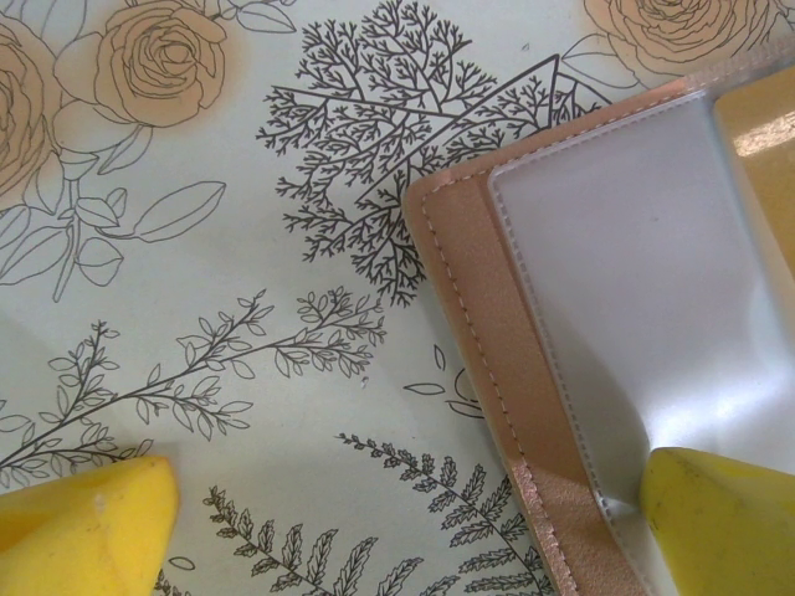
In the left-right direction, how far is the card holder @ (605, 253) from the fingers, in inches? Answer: 1.5 inches to the right.
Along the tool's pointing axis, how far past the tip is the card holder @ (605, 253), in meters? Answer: The card holder @ (605, 253) is 0.020 meters ahead.
